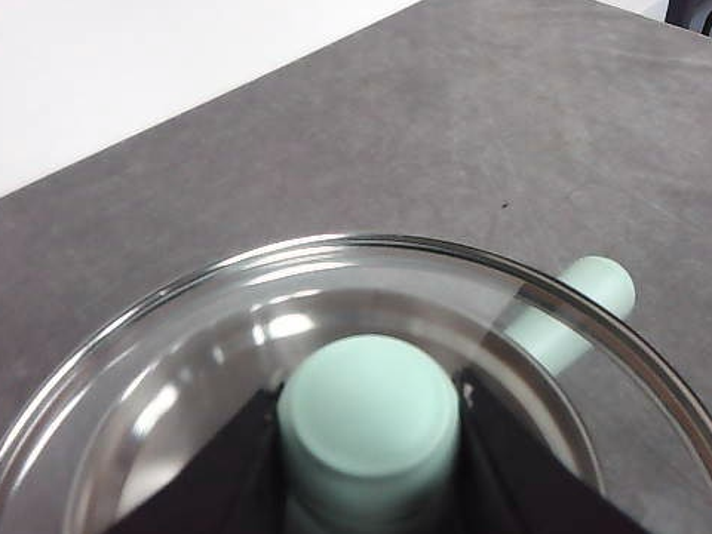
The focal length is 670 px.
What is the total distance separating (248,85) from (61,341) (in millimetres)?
315

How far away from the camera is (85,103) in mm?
536

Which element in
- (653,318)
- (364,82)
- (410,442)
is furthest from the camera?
(364,82)

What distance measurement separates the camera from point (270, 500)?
0.349 ft

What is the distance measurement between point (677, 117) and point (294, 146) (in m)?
0.335

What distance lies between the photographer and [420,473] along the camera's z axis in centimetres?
10.3

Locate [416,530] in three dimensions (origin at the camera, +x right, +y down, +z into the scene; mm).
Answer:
(10, 42, 109)

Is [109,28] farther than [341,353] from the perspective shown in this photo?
Yes

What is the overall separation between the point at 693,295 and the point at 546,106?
0.775 ft

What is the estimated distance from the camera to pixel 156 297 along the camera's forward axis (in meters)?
0.179

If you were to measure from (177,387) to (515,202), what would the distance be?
15.05 inches

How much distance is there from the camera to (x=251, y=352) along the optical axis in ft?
0.593

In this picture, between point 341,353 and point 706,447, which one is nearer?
point 341,353

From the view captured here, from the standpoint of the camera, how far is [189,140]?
0.572 meters

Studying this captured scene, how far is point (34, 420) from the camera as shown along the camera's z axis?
15.7 cm

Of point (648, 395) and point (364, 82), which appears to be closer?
point (648, 395)

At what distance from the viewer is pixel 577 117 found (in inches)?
23.07

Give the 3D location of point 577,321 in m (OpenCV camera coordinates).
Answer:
(0.060, 0.015, 0.183)

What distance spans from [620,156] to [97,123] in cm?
43.0

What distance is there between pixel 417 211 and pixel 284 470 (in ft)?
1.325

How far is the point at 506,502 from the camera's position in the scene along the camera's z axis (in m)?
0.085

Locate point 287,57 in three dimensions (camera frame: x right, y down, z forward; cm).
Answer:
(-6.8, -20.9, 66.1)

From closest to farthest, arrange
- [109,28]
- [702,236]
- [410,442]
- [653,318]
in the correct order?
[410,442], [653,318], [702,236], [109,28]
